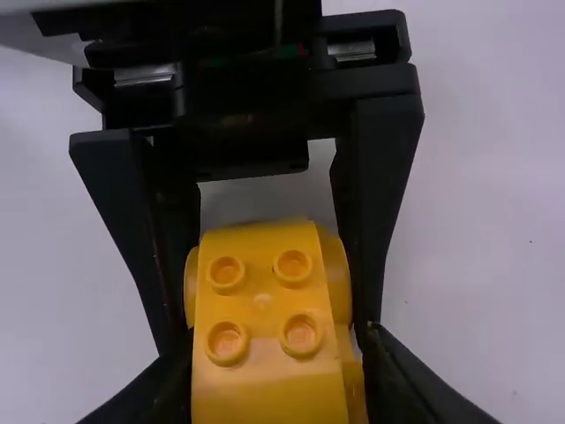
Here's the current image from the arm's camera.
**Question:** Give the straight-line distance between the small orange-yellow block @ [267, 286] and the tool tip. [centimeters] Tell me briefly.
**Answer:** The small orange-yellow block @ [267, 286] is located 2.0 cm from the end effector's fingertips.

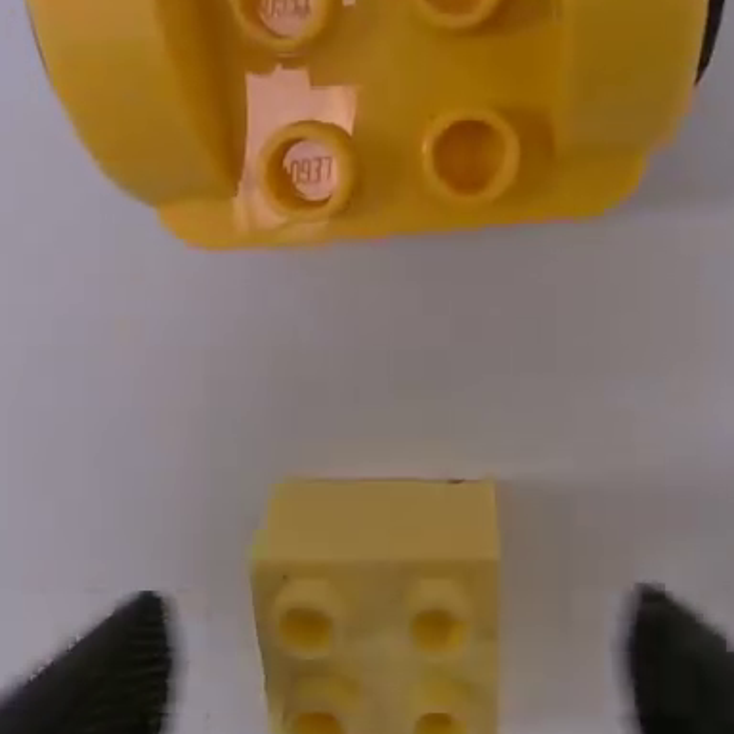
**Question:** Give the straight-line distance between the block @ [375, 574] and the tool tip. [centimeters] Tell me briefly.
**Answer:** The block @ [375, 574] is located 1.1 cm from the end effector's fingertips.

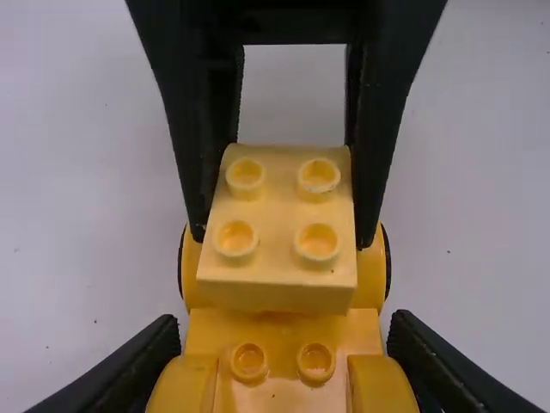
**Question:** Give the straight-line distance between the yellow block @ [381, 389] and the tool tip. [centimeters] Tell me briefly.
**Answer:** The yellow block @ [381, 389] is located 3.3 cm from the end effector's fingertips.

